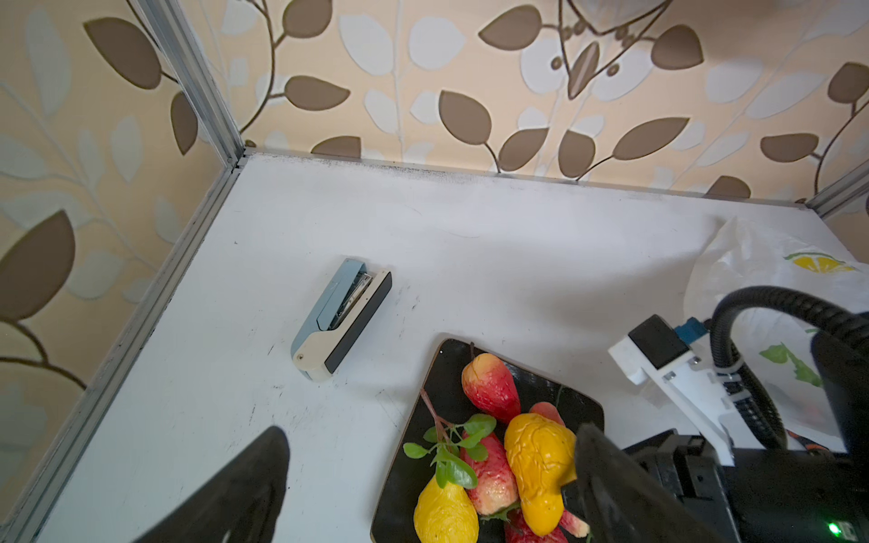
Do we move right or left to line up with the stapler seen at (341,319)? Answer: Left, judging by the image.
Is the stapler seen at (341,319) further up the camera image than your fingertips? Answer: Yes.
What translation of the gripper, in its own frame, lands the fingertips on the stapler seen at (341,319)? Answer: Shift 10.7 cm left, 12.3 cm down and 24.0 cm forward.
